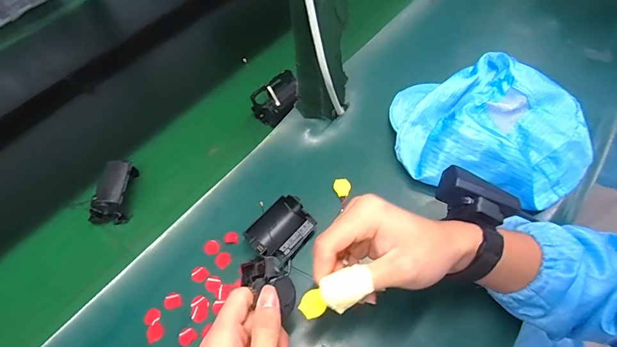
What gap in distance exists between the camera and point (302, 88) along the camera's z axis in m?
0.475

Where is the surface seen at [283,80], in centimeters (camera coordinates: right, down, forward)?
(-3.5, -12.9, 50.8)

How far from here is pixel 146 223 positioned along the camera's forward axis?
0.446m

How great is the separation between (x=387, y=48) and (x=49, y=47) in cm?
69.7

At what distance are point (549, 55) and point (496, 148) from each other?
297mm

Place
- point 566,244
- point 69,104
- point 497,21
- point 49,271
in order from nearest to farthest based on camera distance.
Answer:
point 566,244, point 49,271, point 69,104, point 497,21

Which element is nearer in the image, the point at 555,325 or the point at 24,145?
the point at 555,325

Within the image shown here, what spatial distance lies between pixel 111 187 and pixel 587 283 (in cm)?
49.4

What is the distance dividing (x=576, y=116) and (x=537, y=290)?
242mm

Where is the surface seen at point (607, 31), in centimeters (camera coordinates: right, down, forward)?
(50.2, -24.0, 61.9)

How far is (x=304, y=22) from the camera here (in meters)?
0.374

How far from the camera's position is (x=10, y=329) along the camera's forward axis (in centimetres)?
40.4

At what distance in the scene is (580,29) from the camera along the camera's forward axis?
614mm

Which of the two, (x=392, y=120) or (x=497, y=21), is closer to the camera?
(x=392, y=120)

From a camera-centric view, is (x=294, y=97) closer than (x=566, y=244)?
No

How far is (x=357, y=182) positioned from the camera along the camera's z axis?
456 millimetres

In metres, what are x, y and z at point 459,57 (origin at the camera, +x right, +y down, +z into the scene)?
(0.241, -0.185, 0.589)

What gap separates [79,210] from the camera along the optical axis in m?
0.441

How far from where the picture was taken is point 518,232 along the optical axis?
350 millimetres

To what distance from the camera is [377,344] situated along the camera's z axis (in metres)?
0.362

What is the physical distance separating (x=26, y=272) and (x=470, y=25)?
0.720 meters

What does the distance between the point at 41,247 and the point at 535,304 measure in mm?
523

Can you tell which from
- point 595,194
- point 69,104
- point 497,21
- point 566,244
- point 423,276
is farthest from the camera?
point 595,194
